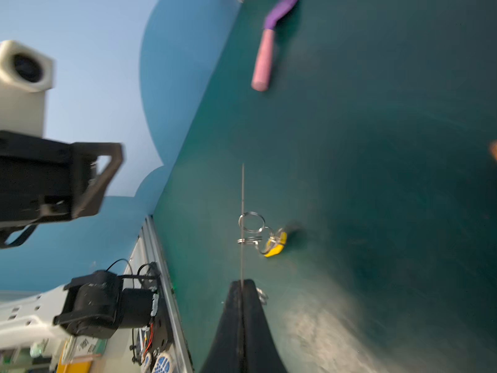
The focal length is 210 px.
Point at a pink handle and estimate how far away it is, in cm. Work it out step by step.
Pixel: (261, 76)
Endpoints: (258, 90), (270, 29)
Apparent size = √((270 - 258)² + (90 - 29)²) = 62 px
Real size ≈ 10.7 cm
Depth = focal length × real size / apparent size = 210 × 10.7 / 62 = 36.2 cm
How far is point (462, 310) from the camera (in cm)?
12.3
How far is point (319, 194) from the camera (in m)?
0.220
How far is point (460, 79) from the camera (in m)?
0.158
